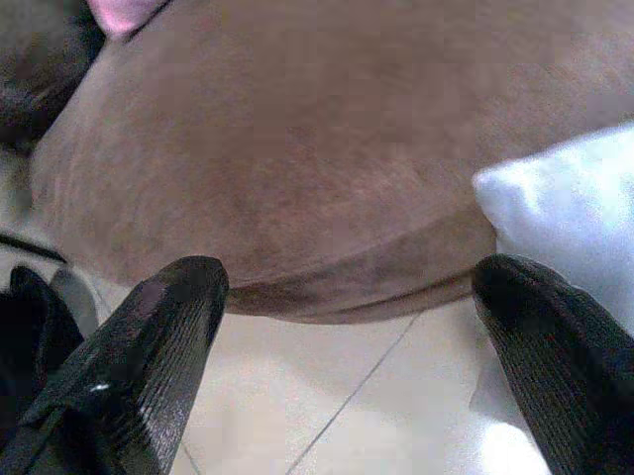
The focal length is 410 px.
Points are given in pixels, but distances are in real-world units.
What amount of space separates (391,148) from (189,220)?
152 millimetres

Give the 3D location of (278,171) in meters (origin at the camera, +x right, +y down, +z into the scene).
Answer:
(-0.027, -0.044, 0.263)

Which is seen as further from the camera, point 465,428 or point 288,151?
point 465,428

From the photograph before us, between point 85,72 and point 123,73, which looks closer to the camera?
point 123,73

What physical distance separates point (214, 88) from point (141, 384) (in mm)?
274

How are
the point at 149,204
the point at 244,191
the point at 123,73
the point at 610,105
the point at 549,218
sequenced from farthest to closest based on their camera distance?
the point at 123,73, the point at 149,204, the point at 244,191, the point at 610,105, the point at 549,218

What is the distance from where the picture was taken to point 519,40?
217mm

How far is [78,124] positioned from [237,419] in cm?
49.7

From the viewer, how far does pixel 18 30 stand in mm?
422

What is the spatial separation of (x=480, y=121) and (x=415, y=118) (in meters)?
0.036

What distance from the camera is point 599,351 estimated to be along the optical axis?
0.063 metres

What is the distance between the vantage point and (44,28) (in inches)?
17.26

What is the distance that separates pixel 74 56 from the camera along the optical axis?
46.3 cm

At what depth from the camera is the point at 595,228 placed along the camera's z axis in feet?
0.589

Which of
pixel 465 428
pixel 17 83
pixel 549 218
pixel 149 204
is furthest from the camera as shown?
pixel 465 428

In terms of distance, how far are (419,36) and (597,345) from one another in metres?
0.220

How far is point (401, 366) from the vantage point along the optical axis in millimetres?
564

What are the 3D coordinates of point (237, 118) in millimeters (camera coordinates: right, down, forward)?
(-58, -84, 280)

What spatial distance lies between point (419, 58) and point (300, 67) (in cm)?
7.7

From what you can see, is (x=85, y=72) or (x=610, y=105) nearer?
(x=610, y=105)

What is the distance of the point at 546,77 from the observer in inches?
8.38

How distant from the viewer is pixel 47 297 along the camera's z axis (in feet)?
2.882

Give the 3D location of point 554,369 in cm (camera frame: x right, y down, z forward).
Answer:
(4.2, 2.3, 7.2)
